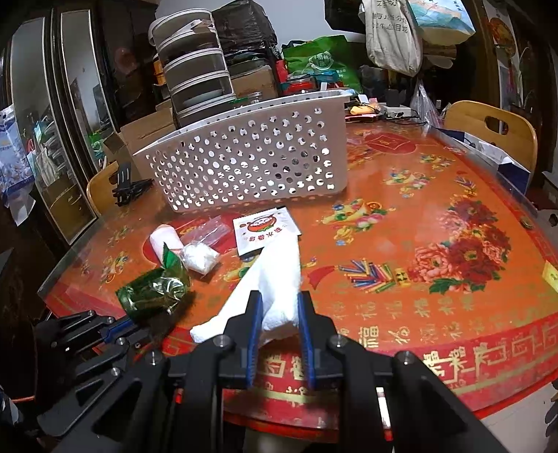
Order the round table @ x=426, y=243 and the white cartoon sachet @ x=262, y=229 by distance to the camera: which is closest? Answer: the round table
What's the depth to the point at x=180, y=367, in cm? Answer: 6.5 cm
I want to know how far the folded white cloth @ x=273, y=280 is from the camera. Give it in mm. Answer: 128 mm
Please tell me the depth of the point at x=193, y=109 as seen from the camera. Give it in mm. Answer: 682 mm
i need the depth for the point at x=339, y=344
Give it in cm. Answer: 7.5 cm
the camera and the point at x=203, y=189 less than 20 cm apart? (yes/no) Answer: no
